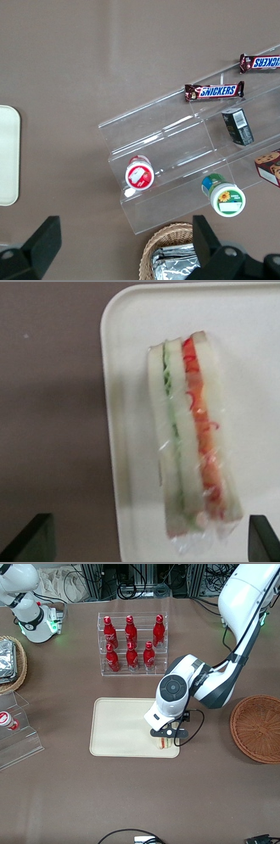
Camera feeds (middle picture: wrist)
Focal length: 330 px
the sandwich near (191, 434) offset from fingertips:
2.1 cm to the right; 2.9 cm up; 6.0 cm forward.
